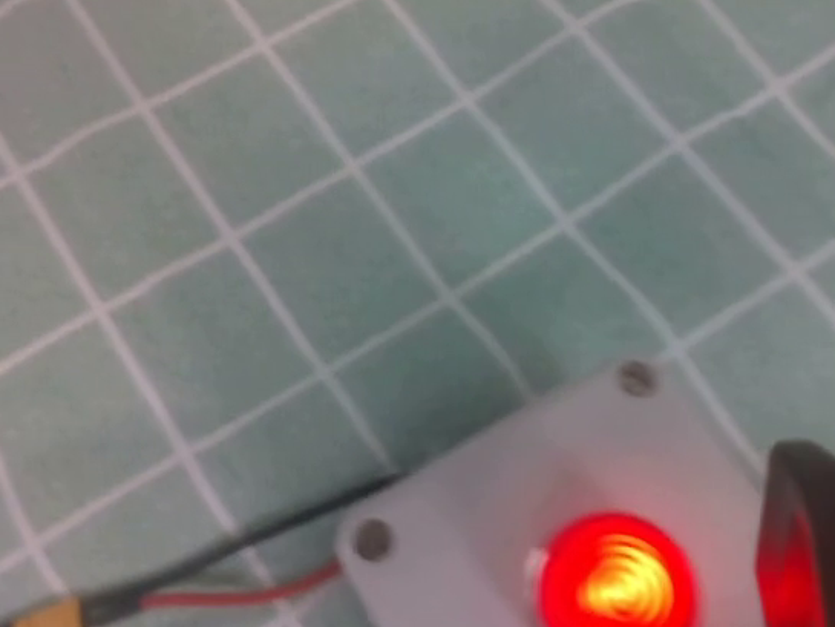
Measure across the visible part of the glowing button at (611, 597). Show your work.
Actual span: about 2.6 cm
Opposite edges: (538, 597), (696, 597)
Span in the image = 696 - 538 = 158 px
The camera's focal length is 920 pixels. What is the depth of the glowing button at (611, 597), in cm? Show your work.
Depth = focal length * actual span / span in the image = 920 * 2.6 / 158 = 15.1 cm
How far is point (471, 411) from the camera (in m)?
0.24
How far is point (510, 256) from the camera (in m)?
0.26
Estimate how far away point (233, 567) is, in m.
0.23
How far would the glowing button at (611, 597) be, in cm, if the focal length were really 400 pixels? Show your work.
Depth = focal length * actual span / span in the image = 400 * 2.6 / 158 = 6.6 cm
